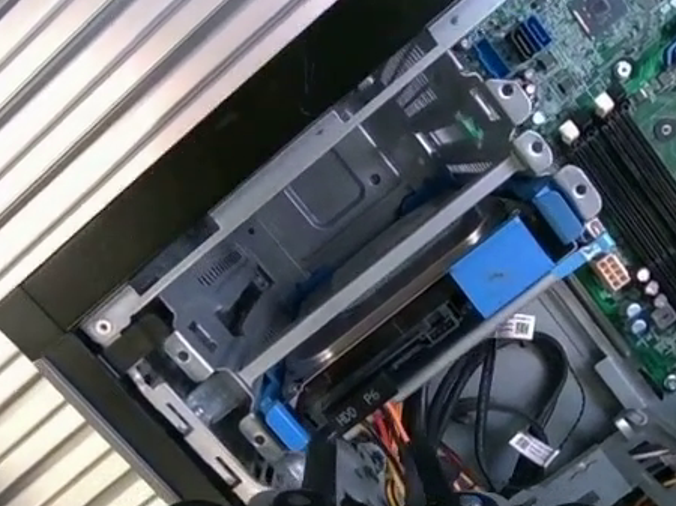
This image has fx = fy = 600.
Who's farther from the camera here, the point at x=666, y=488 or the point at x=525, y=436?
Of the point at x=666, y=488 and the point at x=525, y=436, the more remote from the camera is the point at x=525, y=436.
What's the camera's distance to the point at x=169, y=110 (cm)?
The depth of the point at x=169, y=110 is 33.3 centimetres.
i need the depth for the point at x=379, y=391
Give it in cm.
The range from the camera to the point at x=379, y=391 is 18.0 centimetres.
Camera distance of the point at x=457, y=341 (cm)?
The point at x=457, y=341 sits 19.2 centimetres from the camera.
